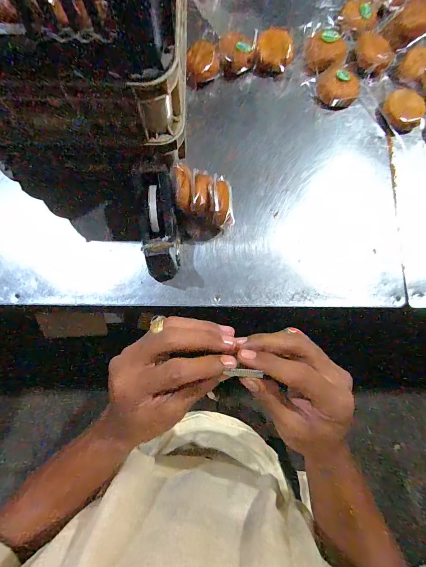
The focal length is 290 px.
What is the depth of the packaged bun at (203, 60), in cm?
68.4
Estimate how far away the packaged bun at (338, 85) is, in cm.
68.6
